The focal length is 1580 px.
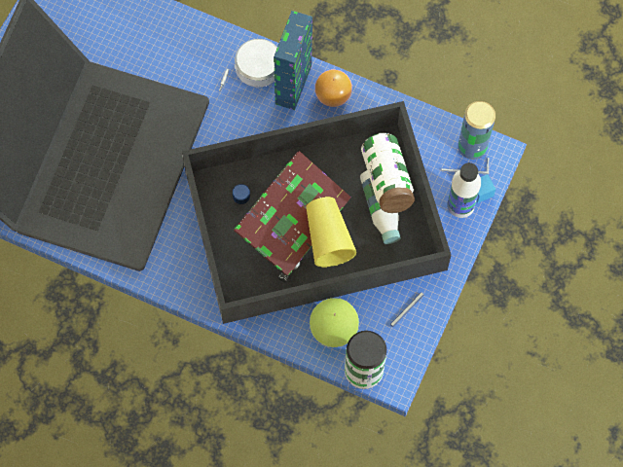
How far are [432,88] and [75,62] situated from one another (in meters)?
1.159

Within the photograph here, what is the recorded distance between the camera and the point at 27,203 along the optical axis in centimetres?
276.4

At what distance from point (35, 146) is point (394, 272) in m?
0.668

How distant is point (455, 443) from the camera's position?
11.242 ft

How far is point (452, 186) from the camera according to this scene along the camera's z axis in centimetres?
269.7

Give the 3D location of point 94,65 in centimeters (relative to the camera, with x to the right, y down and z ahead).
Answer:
(-39.4, -30.5, 286.8)

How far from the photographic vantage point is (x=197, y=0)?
3.833 m

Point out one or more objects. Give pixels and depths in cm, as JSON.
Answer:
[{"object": "jar", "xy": [387, 173], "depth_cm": 267.5}, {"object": "box", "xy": [293, 59], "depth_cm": 268.3}]

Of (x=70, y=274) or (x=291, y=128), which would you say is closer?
(x=291, y=128)

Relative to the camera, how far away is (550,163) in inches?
144.77

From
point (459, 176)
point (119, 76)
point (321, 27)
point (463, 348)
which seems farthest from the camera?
point (321, 27)

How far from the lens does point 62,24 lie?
9.557 ft

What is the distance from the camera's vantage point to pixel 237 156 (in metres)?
2.789

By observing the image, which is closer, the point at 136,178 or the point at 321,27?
the point at 136,178

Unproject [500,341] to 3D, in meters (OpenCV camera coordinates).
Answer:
(0.422, 0.242, 3.513)

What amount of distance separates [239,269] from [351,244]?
8.55 inches

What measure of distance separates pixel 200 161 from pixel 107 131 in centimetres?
18.3

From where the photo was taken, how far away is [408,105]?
9.370 ft
